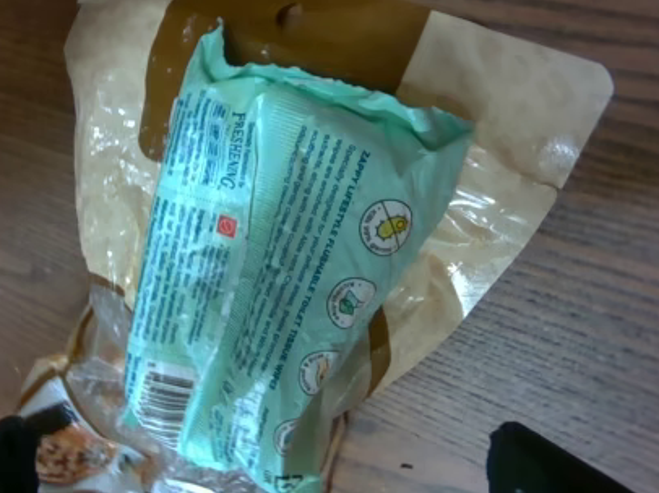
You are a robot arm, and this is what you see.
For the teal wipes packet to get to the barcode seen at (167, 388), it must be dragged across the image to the left.
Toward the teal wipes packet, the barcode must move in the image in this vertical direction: up.
